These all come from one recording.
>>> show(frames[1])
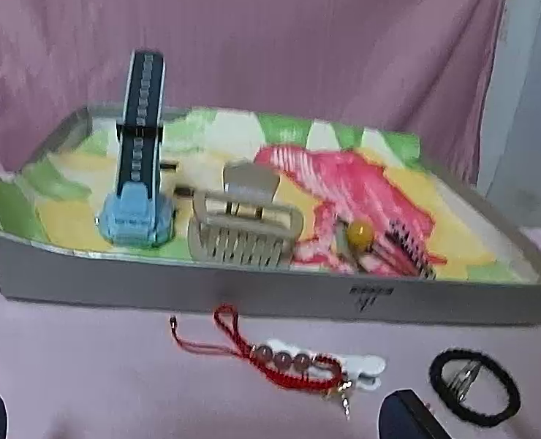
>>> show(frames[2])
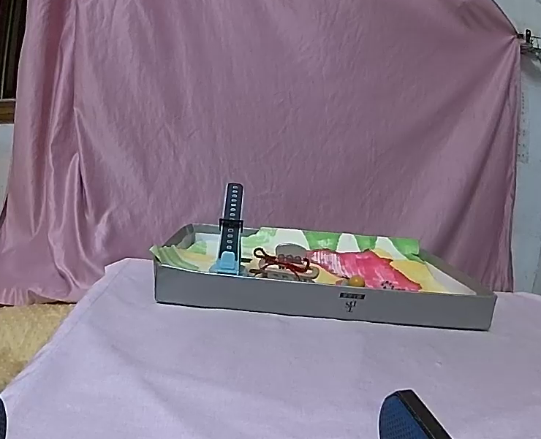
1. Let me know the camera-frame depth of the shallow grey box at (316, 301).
40.0 cm from the camera.
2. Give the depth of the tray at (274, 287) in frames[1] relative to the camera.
Its depth is about 20.3 cm.
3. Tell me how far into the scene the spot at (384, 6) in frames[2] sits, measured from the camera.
The camera is 123.8 cm from the spot at (384, 6) in frames[2].
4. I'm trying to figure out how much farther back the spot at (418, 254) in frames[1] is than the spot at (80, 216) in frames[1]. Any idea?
The spot at (418, 254) in frames[1] sits 4.7 cm further back.
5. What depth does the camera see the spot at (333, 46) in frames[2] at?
I'd estimate 125.3 cm.
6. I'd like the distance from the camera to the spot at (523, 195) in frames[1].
Its depth is about 130.4 cm.
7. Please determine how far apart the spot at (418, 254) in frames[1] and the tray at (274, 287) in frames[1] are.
Straight line: 14.5 cm.
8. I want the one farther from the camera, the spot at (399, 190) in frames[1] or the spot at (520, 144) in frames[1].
The spot at (520, 144) in frames[1] is further away.
